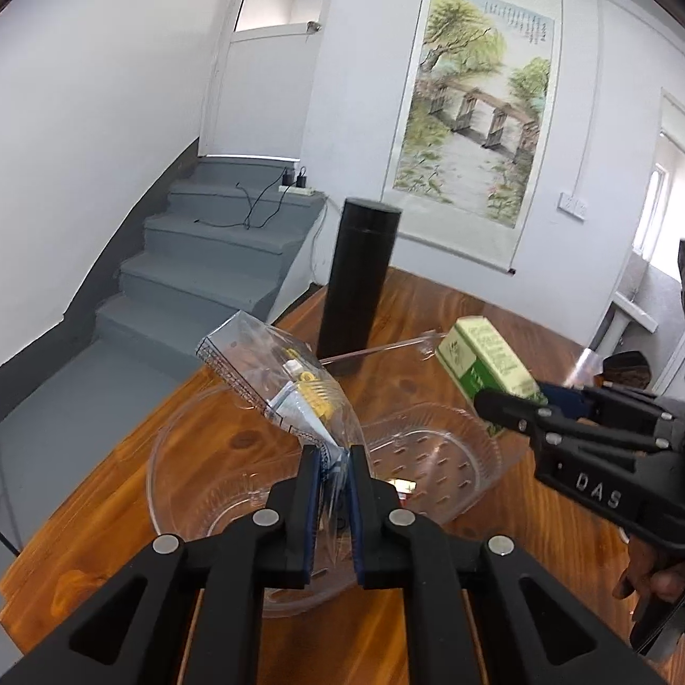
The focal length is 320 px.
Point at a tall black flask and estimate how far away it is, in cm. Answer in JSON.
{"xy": [367, 224], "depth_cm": 29.6}
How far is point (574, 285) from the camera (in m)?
1.319
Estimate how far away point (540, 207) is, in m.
1.196
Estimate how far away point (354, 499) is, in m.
0.091
